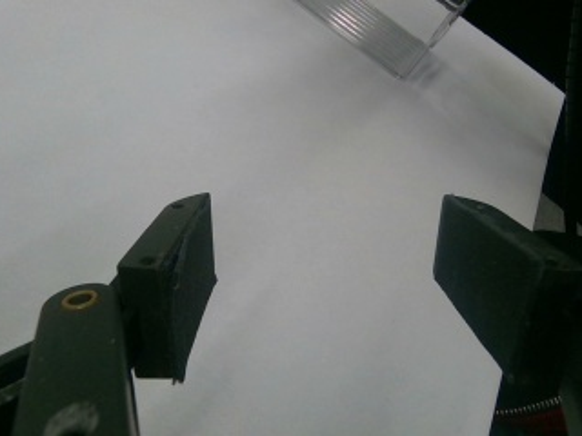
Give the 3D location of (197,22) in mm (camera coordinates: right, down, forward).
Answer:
(-69, -144, 288)

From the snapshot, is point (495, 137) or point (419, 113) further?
point (495, 137)

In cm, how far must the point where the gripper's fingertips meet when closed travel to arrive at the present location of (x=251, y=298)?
8.8

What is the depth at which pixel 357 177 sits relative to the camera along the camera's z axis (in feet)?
0.865

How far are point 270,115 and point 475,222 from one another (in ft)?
0.634

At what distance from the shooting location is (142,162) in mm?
205

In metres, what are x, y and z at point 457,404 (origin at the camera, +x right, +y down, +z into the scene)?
(0.084, 0.094, 0.200)

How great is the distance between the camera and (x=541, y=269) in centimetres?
7.2

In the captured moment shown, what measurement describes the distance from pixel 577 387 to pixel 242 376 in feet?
0.410

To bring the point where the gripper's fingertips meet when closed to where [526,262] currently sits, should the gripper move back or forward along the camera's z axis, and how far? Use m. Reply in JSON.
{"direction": "back", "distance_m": 0.036}

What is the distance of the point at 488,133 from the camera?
366 millimetres

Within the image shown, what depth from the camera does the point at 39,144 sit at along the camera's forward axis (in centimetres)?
18.8

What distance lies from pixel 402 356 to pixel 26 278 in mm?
176

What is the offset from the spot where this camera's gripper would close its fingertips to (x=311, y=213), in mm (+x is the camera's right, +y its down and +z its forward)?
(4, -5, 120)

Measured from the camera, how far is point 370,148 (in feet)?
0.937

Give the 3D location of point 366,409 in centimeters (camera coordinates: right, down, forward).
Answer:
(3.4, 8.7, 17.9)

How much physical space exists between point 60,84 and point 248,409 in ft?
0.632

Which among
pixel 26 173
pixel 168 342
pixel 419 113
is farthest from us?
pixel 419 113

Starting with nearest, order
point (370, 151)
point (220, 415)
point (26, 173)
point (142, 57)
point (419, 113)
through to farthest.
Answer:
point (220, 415)
point (26, 173)
point (142, 57)
point (370, 151)
point (419, 113)

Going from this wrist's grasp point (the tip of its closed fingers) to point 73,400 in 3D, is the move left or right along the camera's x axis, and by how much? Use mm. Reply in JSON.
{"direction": "left", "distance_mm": 35}

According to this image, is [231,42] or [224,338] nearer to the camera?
[224,338]

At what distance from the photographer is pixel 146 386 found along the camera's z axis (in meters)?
0.151

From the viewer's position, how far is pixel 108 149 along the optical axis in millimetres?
201

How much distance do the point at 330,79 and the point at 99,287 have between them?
0.916ft

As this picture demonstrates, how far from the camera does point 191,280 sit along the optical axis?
0.087 metres

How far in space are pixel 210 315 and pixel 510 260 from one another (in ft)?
0.424

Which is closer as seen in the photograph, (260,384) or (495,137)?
(260,384)
